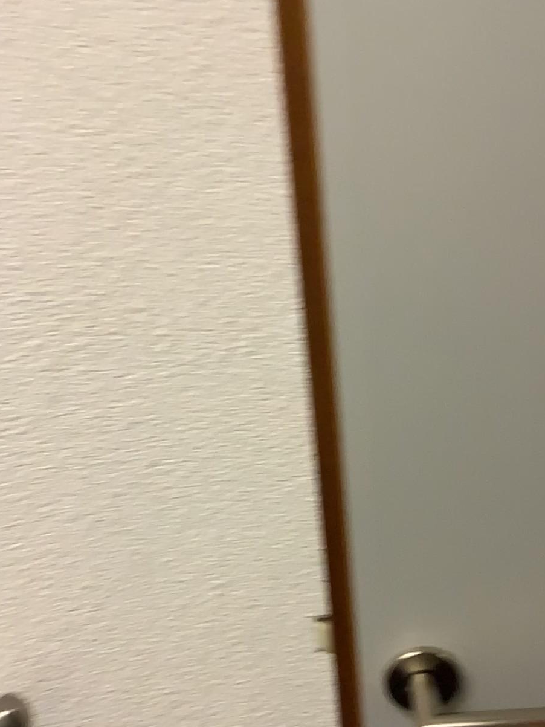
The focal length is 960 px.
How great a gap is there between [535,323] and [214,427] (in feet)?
1.29

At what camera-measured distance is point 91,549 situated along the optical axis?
921 mm

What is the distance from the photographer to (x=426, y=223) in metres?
0.53

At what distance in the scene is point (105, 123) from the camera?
2.54 ft

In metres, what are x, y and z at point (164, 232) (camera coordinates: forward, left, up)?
(0.81, 0.09, 0.11)

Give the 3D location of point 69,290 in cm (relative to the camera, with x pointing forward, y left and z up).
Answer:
(82, 17, 6)

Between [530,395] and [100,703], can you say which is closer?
[530,395]

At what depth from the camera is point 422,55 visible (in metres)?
0.50

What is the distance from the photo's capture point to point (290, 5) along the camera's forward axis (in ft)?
2.50

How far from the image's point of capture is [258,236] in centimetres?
82

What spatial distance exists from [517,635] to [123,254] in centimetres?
44

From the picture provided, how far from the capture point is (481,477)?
1.95 feet

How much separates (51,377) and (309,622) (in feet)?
1.21

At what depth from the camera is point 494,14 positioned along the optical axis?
492 millimetres

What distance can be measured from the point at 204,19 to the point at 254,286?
8.5 inches

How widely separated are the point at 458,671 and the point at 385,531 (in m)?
0.12

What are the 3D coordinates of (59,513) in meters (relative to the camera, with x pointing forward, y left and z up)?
(0.90, 0.20, -0.14)

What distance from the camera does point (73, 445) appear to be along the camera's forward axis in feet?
2.88

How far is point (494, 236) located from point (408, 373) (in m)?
0.09
